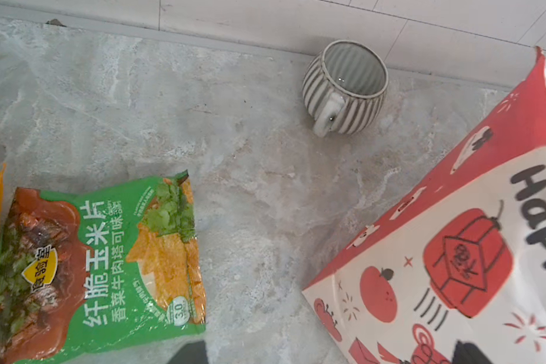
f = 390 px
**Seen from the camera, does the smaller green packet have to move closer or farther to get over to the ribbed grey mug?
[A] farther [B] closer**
[A]

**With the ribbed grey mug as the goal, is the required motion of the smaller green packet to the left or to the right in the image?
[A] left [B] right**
[B]

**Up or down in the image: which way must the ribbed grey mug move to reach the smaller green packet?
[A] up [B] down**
[B]

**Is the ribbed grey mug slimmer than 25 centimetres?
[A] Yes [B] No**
[A]

